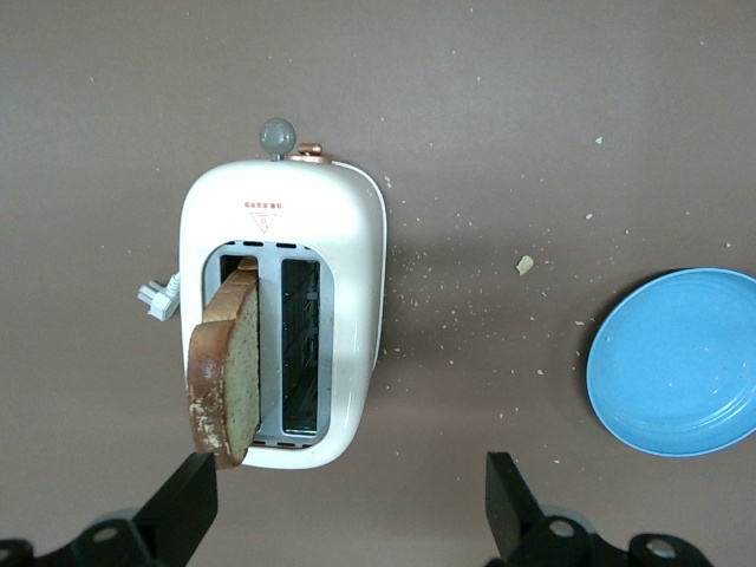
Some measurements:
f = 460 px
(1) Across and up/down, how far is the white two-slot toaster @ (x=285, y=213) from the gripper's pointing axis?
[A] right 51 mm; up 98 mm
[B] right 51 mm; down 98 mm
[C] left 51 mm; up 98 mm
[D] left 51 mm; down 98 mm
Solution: C
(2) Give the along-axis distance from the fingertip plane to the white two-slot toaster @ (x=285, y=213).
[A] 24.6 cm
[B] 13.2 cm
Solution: B
